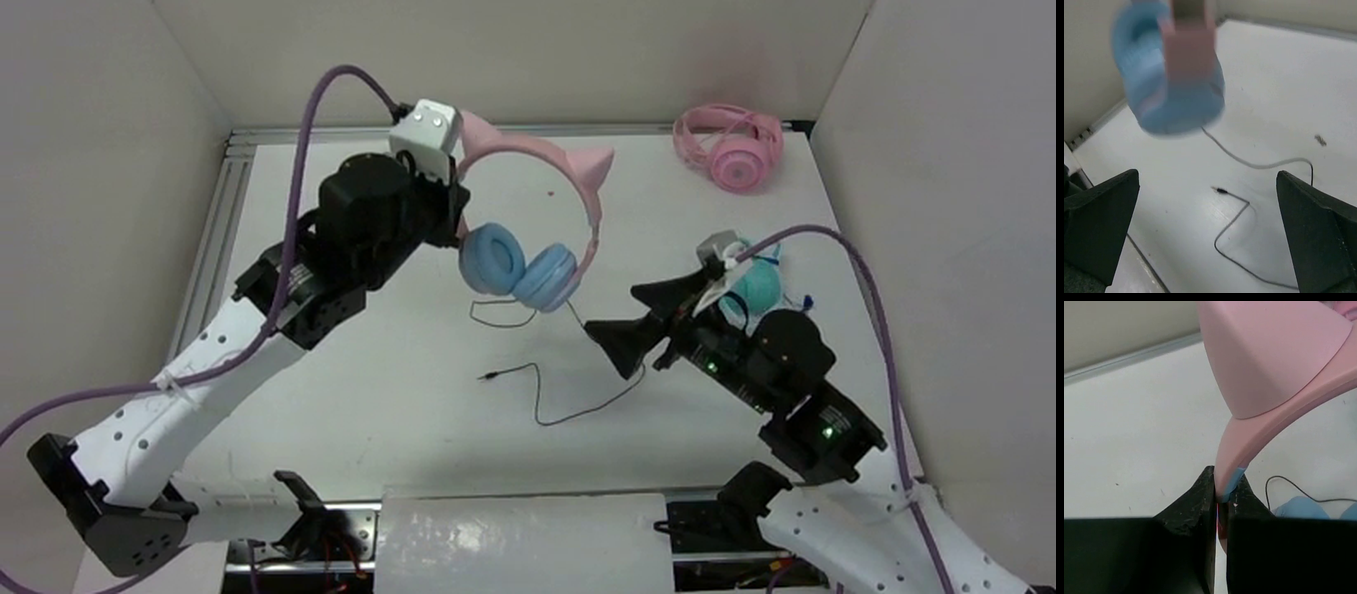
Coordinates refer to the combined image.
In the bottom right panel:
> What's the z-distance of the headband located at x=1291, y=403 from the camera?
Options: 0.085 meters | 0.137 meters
0.085 meters
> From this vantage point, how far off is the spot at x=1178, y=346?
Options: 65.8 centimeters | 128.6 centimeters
65.8 centimeters
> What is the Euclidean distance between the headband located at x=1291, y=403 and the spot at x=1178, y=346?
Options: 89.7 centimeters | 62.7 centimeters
62.7 centimeters
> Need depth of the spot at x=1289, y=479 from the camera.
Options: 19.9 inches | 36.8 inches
19.9 inches
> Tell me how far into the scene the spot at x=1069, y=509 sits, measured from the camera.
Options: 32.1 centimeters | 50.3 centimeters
50.3 centimeters
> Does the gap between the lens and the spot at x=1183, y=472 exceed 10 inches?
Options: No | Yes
Yes
